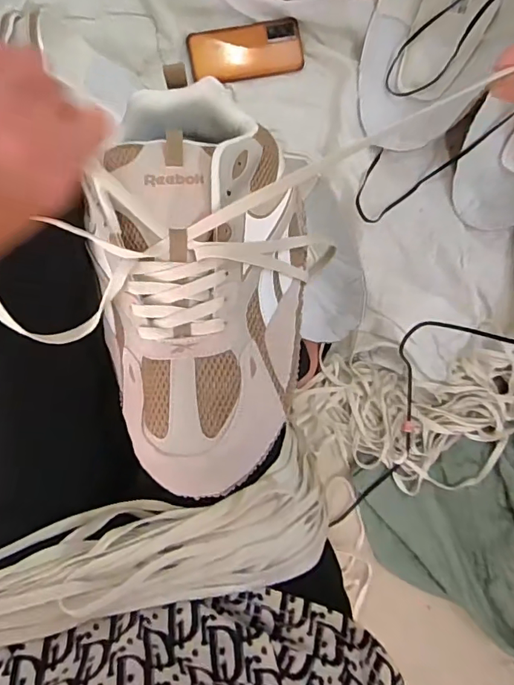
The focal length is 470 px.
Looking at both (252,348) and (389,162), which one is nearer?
(252,348)

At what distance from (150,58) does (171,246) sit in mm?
491

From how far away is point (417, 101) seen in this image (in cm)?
66.2

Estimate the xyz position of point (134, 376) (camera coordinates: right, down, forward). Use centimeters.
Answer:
(-8.4, 2.1, 31.4)

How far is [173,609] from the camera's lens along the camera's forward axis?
0.33 meters

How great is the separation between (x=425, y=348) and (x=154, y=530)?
1.693 ft

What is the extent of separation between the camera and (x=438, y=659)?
85.5 cm

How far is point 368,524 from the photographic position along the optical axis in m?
0.76

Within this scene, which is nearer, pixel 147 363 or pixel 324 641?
pixel 147 363

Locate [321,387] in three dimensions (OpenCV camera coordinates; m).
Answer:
(0.083, 0.055, 0.676)

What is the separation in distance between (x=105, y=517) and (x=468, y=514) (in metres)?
0.61

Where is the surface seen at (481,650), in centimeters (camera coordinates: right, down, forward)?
(33.1, 45.8, 84.6)

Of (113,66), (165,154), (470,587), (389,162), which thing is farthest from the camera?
(470,587)

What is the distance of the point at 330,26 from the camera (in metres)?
0.64

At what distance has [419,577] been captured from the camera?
2.520 ft

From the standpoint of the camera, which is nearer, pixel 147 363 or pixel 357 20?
pixel 147 363

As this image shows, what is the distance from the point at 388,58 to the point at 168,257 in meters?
0.57

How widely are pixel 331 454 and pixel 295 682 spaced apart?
42.7 centimetres

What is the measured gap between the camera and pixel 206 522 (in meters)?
0.33

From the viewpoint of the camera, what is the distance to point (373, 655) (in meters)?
0.34

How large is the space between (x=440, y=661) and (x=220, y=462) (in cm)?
75.4

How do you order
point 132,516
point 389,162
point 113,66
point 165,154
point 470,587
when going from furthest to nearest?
point 470,587, point 389,162, point 113,66, point 132,516, point 165,154

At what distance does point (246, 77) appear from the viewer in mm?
646
